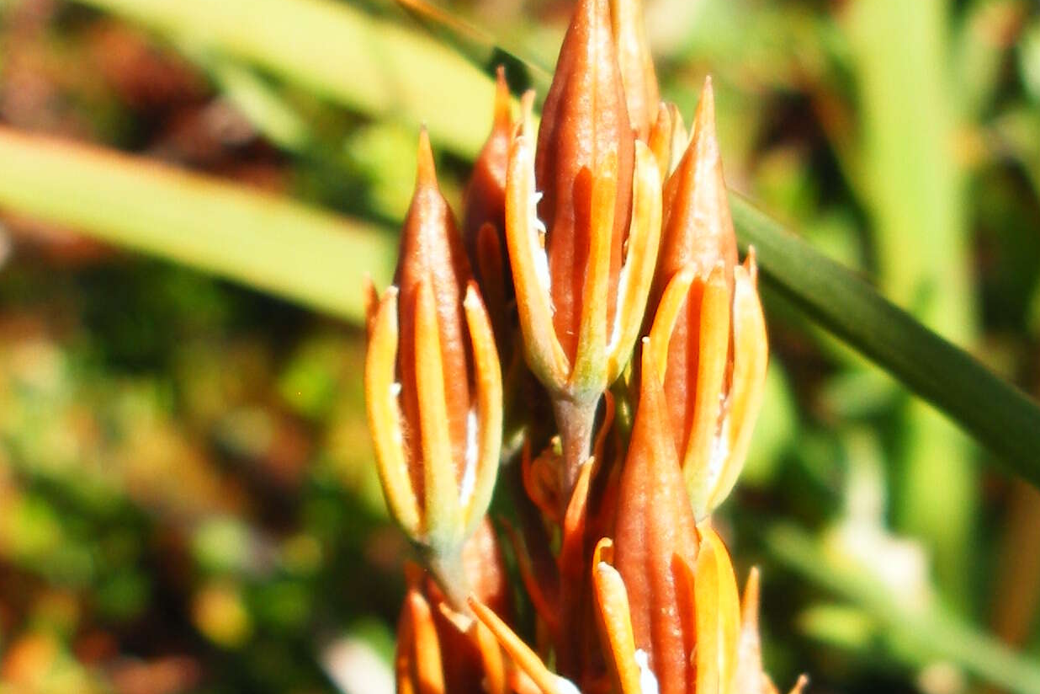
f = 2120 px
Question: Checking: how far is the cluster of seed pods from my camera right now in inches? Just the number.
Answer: 2.0

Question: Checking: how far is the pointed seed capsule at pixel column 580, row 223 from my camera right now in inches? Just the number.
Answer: 2.0

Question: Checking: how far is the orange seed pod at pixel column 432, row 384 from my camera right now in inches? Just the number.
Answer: 2.0

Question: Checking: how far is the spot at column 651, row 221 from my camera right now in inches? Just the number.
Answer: 2.0

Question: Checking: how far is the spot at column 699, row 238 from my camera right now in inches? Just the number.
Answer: 2.0

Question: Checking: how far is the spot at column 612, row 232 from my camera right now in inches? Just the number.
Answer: 1.9

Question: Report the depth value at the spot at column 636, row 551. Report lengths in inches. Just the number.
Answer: 2.0

